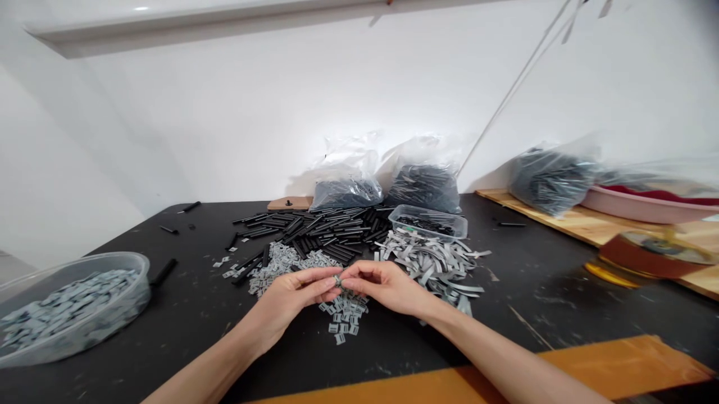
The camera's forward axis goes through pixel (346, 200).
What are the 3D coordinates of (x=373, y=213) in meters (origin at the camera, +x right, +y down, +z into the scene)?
(0.079, 0.051, 0.518)

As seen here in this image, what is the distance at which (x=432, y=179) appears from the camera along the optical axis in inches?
18.43

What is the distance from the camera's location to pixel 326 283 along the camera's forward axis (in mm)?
254

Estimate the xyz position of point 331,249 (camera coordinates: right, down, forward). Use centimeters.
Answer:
(-3.4, 14.5, 39.4)

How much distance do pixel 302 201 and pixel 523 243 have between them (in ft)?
2.107

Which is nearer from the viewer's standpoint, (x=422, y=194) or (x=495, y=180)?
(x=422, y=194)

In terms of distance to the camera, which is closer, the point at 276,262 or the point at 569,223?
the point at 276,262

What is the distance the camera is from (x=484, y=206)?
0.654m

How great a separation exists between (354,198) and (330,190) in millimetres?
80

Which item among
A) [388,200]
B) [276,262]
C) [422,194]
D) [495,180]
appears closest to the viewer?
[276,262]

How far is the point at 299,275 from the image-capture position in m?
0.257

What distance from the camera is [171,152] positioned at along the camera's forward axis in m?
0.633

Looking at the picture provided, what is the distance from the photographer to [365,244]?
16.64 inches

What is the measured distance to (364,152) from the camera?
0.461 metres

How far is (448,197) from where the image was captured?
20.05 inches

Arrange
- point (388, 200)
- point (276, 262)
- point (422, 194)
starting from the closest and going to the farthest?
1. point (276, 262)
2. point (422, 194)
3. point (388, 200)

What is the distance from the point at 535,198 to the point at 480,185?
0.647 feet

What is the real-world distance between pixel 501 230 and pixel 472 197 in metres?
0.289

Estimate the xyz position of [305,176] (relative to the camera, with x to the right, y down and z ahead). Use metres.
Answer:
(-0.143, -0.115, 0.621)

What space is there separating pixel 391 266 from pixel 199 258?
0.399 meters

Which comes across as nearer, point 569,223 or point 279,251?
point 279,251

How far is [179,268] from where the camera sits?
0.349m

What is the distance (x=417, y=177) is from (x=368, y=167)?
0.461ft
